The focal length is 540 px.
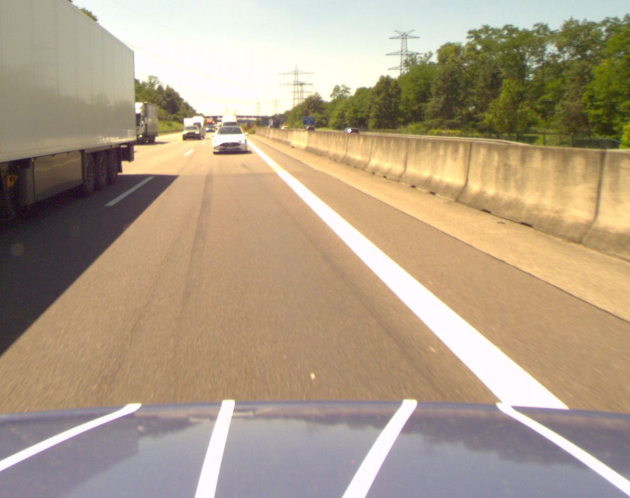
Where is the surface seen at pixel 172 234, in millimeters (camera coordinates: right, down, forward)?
(-2216, -219, 8037)

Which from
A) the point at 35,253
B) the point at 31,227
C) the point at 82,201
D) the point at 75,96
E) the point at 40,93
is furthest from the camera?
the point at 82,201

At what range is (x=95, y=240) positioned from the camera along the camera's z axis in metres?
7.65

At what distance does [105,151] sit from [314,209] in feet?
18.1

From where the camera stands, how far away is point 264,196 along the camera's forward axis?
11918 millimetres

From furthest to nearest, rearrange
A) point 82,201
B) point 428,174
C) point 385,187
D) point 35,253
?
1. point 385,187
2. point 428,174
3. point 82,201
4. point 35,253

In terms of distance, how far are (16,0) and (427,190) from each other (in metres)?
8.85

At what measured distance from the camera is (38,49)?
760cm

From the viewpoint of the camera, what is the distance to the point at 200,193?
41.1 feet

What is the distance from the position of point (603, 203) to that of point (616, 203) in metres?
0.26

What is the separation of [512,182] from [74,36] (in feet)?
27.4

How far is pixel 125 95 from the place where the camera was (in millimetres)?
14495

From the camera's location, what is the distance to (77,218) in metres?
9.37

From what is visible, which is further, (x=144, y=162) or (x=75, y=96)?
(x=144, y=162)

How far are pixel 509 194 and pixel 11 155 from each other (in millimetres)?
7493

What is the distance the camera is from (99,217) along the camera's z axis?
9379 mm

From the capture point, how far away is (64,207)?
10599 mm

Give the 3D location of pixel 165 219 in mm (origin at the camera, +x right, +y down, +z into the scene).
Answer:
(-2665, -496, 9155)

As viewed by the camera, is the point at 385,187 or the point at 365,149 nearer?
the point at 385,187

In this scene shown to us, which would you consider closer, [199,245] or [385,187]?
[199,245]

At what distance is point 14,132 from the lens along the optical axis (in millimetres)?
6835

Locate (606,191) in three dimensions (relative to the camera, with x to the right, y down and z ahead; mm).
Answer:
(3314, -750, 6914)

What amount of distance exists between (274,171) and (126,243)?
10.7 m
